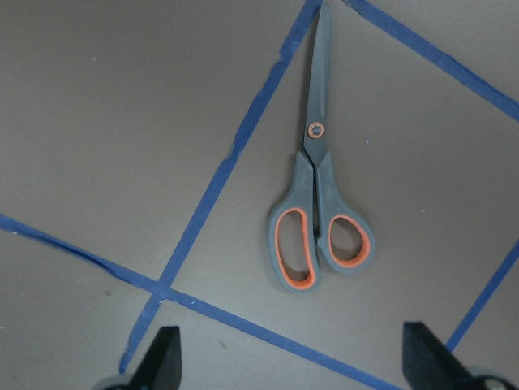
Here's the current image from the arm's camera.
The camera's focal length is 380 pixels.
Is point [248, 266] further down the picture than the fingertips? No
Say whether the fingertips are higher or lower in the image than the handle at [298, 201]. Lower
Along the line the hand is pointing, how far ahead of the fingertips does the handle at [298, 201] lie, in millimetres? About 113 millimetres
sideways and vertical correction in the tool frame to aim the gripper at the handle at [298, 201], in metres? Right 0.013 metres; up 0.043 metres
